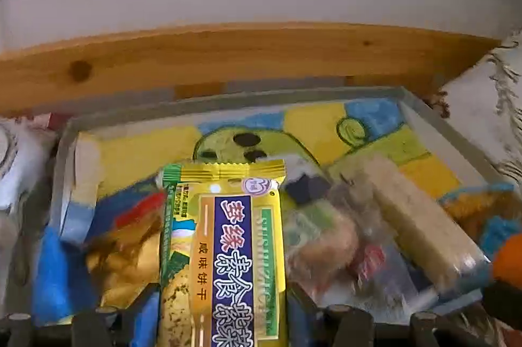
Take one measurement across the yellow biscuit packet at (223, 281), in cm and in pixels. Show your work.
True size: about 4.7 cm
Edge pixels: (161, 284), (284, 280)
Size in the image = sqrt((284 - 161)^2 + (284 - 280)^2) = 123 px
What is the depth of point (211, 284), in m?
0.147
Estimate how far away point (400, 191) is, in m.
0.275
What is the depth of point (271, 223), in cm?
16.2
